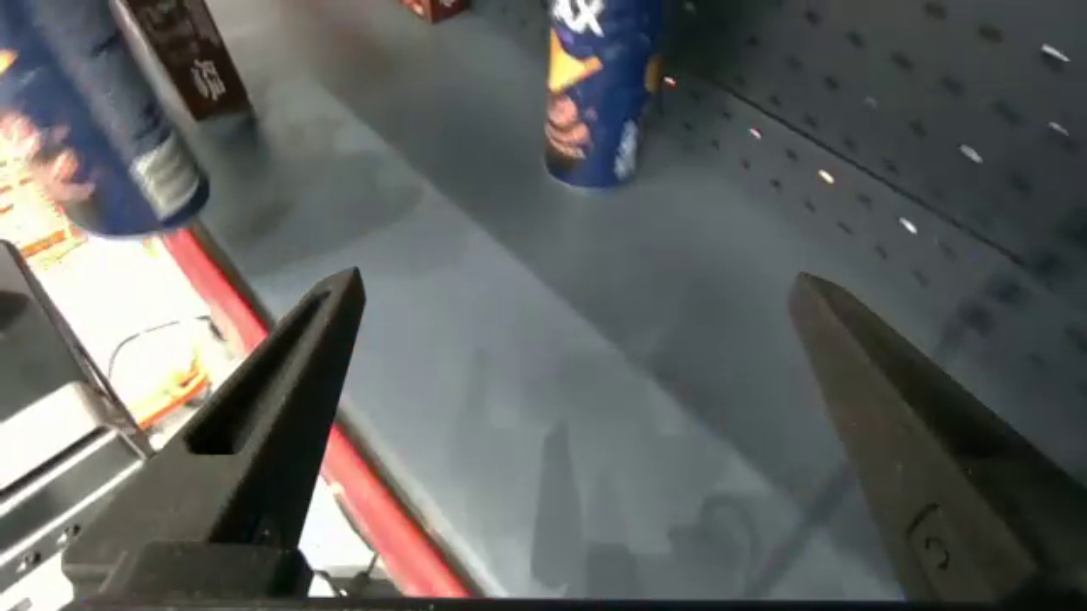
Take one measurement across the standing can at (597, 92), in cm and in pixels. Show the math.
Real span ≈ 5.8 cm
Edge pixels: (548, 92), (650, 94)
Span in the image = √((650 - 548)² + (94 - 92)²) = 102 px
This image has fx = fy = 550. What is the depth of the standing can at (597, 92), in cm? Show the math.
Distance = focal length · real span / span in the image = 550 · 5.8 / 102 = 31.3 cm
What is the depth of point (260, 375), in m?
0.089
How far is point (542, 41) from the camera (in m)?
0.437
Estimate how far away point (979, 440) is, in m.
0.080
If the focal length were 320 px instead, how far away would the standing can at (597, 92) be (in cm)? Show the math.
Distance = focal length · real span / span in the image = 320 · 5.8 / 102 = 18.2 cm
